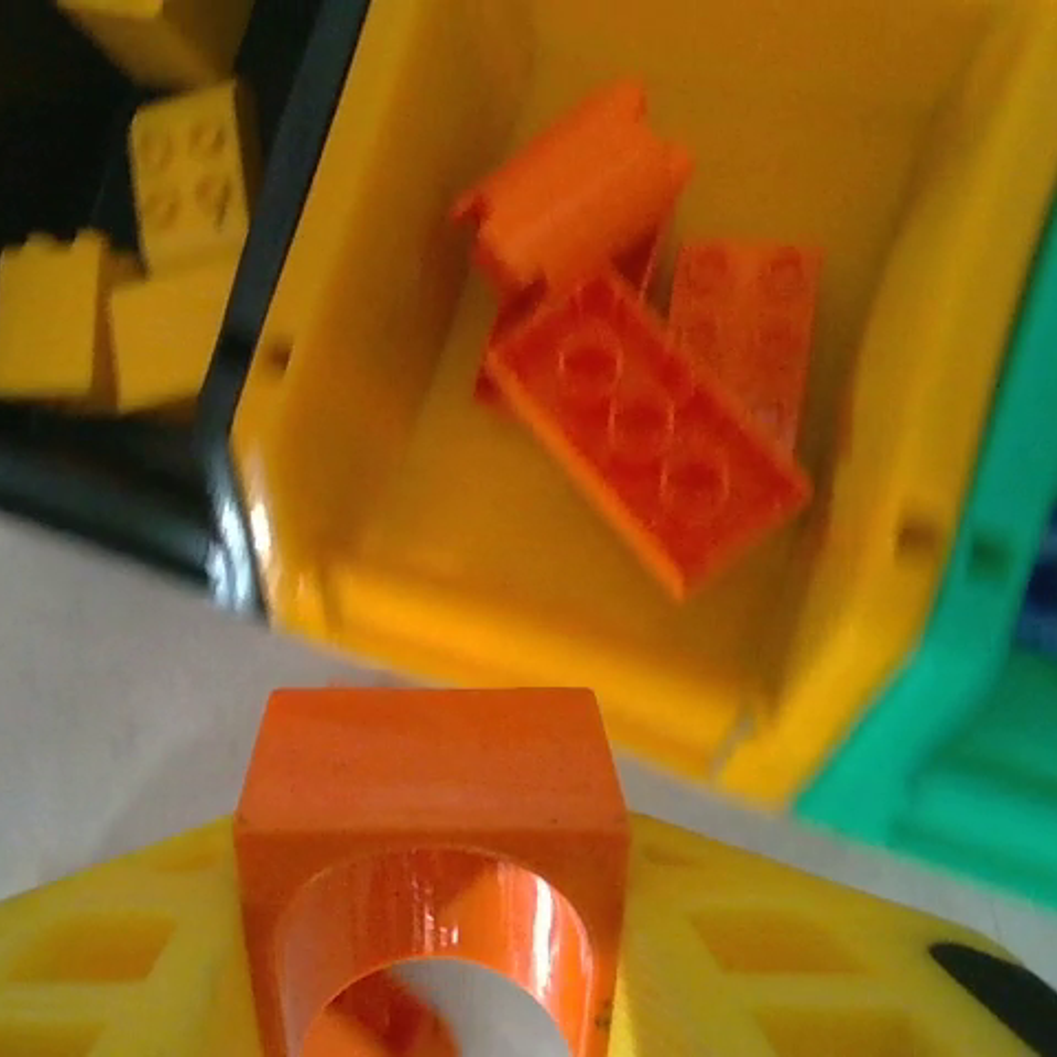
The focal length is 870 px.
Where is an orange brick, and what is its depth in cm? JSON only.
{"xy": [428, 780], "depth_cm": 7.4}
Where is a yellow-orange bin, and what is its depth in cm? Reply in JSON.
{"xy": [494, 639], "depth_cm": 18.2}
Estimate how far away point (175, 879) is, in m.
0.075
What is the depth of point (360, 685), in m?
0.238
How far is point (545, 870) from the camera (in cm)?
7.1
